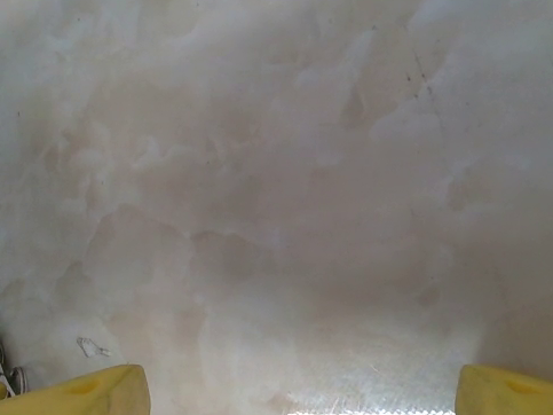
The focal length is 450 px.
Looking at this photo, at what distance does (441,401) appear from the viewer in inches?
3.86

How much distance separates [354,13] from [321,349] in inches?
3.16

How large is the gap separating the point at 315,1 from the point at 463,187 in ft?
0.18

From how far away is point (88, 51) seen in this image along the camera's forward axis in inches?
5.73

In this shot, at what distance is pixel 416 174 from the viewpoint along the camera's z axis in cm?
9.6

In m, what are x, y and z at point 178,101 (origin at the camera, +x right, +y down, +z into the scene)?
(-0.027, -0.030, 0.129)

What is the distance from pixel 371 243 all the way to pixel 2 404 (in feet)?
0.25

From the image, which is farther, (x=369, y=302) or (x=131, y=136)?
(x=131, y=136)

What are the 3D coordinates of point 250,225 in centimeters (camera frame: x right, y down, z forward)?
(-0.7, 0.5, 12.0)

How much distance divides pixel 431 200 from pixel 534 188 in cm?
2.0

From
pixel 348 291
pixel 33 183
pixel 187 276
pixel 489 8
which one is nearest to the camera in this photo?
pixel 489 8

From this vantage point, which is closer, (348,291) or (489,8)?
(489,8)

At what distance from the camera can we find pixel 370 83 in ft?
0.33

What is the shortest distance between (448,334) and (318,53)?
70mm

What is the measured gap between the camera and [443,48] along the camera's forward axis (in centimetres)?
9.1

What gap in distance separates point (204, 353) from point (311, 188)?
6.1 cm

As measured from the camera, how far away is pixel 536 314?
3.41 inches

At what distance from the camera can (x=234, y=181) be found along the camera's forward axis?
12.1 centimetres

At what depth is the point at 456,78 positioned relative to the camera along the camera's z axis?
0.09 m

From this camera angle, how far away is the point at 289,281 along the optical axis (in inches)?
4.55

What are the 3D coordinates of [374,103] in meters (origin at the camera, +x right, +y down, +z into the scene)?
(0.022, -0.023, 0.100)

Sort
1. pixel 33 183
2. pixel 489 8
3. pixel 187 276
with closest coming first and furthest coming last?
pixel 489 8, pixel 187 276, pixel 33 183
